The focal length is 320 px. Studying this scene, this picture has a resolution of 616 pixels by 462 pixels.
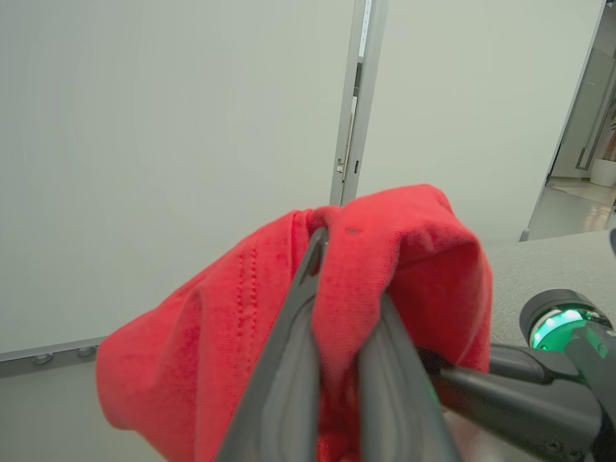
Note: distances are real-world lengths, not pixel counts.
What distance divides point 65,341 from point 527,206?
1606mm

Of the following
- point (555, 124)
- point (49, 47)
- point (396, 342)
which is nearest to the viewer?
point (396, 342)

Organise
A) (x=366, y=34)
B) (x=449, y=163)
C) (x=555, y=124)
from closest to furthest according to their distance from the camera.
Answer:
(x=366, y=34)
(x=449, y=163)
(x=555, y=124)

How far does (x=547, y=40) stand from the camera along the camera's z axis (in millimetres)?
956

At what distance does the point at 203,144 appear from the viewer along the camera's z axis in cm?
65.6

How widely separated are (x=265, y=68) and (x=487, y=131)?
77.5 centimetres

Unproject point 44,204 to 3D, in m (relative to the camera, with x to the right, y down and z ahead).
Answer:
(-0.481, -0.049, 0.583)

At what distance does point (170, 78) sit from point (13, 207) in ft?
1.188

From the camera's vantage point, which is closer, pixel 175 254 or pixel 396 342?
pixel 396 342

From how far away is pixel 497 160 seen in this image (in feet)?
3.517

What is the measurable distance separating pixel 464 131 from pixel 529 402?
1.025 meters

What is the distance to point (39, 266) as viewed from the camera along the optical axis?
61.8 cm

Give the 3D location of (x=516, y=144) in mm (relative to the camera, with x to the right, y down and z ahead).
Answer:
(767, -321, 1084)

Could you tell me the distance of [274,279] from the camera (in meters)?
0.099

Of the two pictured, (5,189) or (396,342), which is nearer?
(396,342)

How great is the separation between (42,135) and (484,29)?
1092mm

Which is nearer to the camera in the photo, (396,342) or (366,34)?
(396,342)

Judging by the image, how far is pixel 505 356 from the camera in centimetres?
11.5

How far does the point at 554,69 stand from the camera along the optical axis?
1024 millimetres

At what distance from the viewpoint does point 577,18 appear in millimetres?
976

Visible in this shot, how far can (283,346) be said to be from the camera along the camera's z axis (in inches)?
2.55

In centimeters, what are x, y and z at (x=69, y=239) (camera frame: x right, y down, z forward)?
(-46.1, 1.5, 62.1)

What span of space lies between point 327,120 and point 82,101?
0.488m
